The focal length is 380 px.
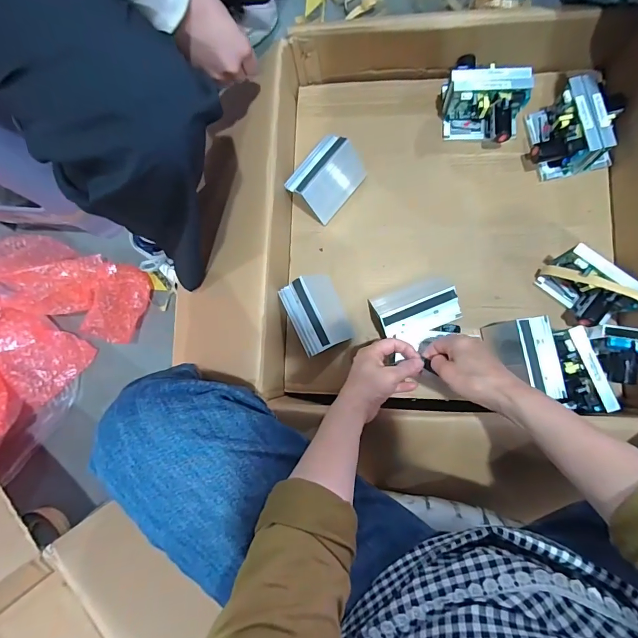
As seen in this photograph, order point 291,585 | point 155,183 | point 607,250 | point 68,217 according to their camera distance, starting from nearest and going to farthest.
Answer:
1. point 291,585
2. point 155,183
3. point 607,250
4. point 68,217

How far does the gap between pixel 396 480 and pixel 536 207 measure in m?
0.472

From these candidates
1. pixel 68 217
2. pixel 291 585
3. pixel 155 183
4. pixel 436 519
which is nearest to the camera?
pixel 291 585

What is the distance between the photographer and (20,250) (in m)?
0.818

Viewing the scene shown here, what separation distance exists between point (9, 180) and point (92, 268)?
20.7cm

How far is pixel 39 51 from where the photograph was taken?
30.2 cm

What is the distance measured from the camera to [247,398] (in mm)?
436

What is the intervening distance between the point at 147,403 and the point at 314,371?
0.963 feet

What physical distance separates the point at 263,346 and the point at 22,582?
2.465 feet

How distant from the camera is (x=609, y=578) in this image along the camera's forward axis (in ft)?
1.064

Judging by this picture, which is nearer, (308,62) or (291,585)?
(291,585)

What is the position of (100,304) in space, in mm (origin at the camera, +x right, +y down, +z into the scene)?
(-438, -29, 758)

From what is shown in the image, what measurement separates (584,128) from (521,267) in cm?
20.3

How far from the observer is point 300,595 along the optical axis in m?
0.259

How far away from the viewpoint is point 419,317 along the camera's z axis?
1.814ft

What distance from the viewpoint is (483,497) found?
54.2cm

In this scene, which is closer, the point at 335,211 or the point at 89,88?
the point at 89,88

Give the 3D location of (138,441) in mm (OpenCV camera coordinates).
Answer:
(-160, 108, 335)

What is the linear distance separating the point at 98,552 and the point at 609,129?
103.4 cm

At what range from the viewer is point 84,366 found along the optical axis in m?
0.847

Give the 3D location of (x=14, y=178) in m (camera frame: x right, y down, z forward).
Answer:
(-0.559, -0.259, 0.695)

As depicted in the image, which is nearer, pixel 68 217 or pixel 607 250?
pixel 607 250

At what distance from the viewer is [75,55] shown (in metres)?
0.299
